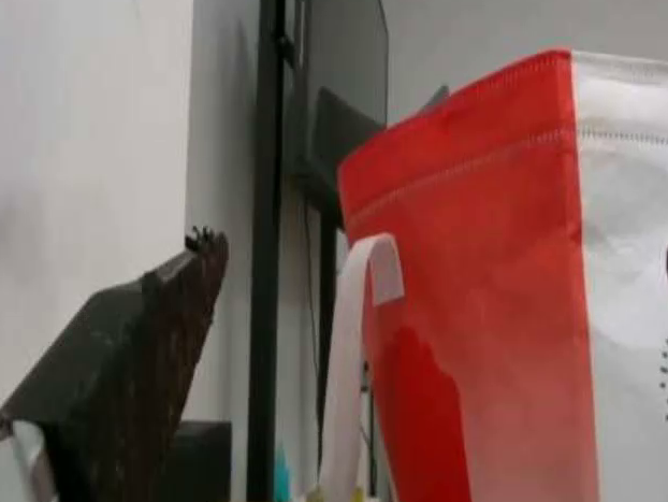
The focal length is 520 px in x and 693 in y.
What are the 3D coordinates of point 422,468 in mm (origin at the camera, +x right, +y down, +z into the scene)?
(35, 64, 203)

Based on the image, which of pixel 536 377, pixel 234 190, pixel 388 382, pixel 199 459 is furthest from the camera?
pixel 234 190

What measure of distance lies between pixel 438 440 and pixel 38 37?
1.052 metres

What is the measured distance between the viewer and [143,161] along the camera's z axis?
3.094ft

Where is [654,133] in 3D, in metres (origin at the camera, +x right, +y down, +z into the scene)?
(0.117, -0.032, 0.176)

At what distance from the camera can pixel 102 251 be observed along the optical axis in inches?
37.17

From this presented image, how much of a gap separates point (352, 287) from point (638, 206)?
0.115m

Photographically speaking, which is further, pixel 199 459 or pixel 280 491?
pixel 280 491

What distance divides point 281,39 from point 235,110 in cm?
14.4

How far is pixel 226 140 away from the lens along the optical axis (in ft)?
3.458

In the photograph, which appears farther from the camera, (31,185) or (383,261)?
(31,185)

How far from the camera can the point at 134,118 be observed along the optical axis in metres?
0.954

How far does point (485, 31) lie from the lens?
2308 millimetres

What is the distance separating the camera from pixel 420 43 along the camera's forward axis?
7.845ft

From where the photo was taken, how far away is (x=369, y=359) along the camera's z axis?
0.234 metres

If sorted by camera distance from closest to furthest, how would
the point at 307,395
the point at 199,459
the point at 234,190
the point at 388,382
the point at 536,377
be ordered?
1. the point at 536,377
2. the point at 388,382
3. the point at 199,459
4. the point at 234,190
5. the point at 307,395

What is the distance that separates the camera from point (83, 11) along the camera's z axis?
99.6cm

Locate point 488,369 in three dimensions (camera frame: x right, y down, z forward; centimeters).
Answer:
(5.7, 3.3, 18.6)

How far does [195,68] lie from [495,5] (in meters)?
1.751

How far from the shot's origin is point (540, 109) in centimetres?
18.3

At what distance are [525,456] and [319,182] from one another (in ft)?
2.526

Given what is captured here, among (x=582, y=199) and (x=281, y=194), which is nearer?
(x=582, y=199)

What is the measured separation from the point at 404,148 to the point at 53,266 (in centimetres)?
89.4
